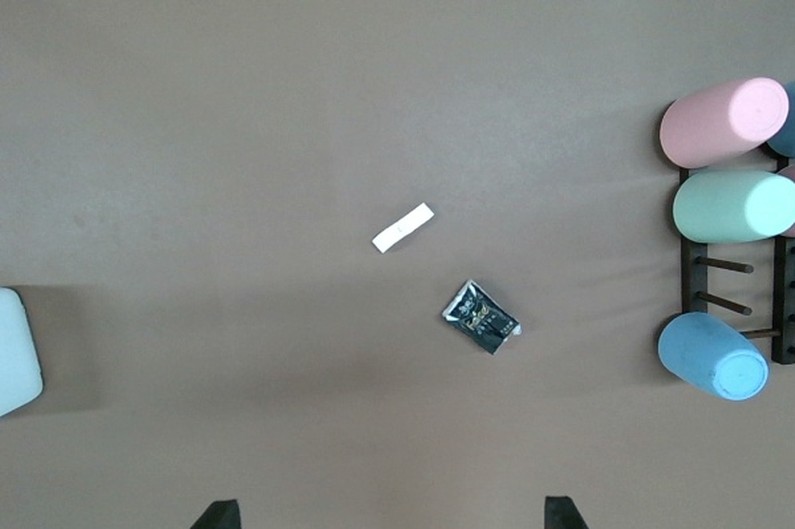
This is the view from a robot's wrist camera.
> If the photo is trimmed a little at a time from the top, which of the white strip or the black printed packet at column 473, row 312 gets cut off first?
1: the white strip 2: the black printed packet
1
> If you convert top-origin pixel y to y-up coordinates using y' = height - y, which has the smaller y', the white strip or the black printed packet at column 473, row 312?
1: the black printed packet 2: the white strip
1
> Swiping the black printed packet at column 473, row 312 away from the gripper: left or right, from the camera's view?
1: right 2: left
1
